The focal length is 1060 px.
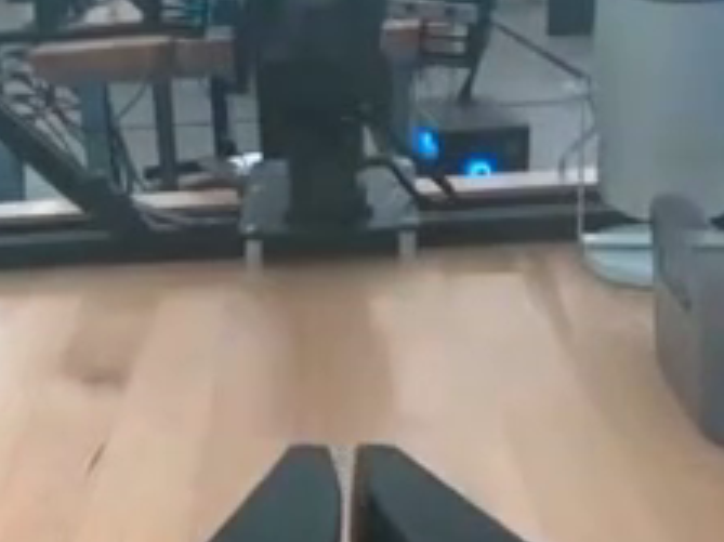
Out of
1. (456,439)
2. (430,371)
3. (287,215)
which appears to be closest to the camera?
(456,439)

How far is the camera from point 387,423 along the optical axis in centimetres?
51.7

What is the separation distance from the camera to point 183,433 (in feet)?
1.665

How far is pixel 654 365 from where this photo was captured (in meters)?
0.581

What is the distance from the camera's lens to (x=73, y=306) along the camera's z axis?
0.683m

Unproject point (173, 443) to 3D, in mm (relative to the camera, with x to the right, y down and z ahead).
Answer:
(-92, 83, 500)

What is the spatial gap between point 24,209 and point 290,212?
0.213 m

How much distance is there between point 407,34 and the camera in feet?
2.086

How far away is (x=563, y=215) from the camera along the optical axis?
0.754 metres

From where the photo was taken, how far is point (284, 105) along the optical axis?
724 mm

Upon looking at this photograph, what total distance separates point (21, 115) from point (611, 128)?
0.393m

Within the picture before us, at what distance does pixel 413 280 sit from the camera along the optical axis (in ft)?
2.335

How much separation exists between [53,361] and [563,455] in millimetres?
292

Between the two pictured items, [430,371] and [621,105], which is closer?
[430,371]

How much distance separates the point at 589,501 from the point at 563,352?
15.7 cm

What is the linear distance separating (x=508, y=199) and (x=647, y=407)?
0.892 feet

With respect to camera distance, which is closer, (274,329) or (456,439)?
(456,439)

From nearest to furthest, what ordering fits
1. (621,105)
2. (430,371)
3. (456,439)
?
(456,439)
(430,371)
(621,105)

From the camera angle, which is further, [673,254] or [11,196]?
[11,196]

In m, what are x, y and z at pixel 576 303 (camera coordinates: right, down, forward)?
(0.128, 0.021, 0.665)

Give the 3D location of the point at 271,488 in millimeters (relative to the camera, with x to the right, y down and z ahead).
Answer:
(-9, 20, 97)

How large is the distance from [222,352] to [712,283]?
0.268 meters

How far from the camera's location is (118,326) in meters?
0.648
